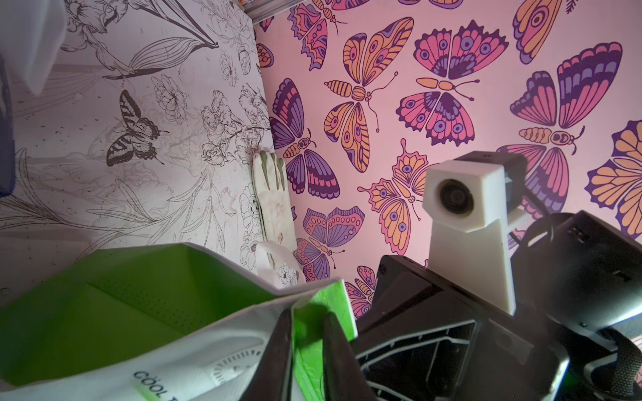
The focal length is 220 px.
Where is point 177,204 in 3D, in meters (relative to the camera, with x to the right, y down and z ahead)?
(-0.188, 0.009, 0.319)

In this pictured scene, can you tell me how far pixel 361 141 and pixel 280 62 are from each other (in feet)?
0.957

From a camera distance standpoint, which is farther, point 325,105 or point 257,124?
point 325,105

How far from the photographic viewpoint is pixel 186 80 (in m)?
0.356

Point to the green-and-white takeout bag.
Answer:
(145, 298)

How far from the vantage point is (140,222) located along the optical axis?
0.887 ft

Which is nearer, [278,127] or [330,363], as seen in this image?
[330,363]

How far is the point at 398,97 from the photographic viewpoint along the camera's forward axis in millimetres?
513

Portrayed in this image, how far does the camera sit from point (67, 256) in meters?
0.208

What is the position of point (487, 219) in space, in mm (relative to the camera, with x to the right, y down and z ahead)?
(88, 11, 111)

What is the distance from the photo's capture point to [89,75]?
239mm

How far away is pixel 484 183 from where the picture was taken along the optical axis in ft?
0.354

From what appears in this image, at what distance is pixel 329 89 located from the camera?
56.5cm

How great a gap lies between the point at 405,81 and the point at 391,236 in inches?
13.61

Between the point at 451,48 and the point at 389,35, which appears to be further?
the point at 389,35

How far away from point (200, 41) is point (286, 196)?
0.342 m

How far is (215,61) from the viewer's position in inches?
16.64

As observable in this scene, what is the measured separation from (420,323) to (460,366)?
3.4 centimetres
